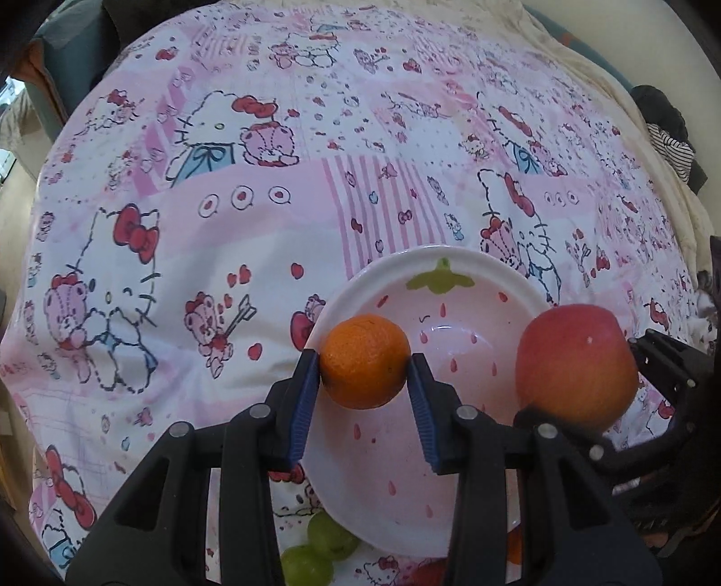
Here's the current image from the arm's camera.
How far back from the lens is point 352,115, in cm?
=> Looks like 22.2 centimetres.
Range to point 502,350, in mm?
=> Estimated at 184 millimetres.
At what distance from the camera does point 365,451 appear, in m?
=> Point 365,451 sits about 0.140 metres away.
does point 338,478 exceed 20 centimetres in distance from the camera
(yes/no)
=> No
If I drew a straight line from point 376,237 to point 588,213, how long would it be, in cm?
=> It comes to 27.6 centimetres.
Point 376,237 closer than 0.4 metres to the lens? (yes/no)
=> Yes
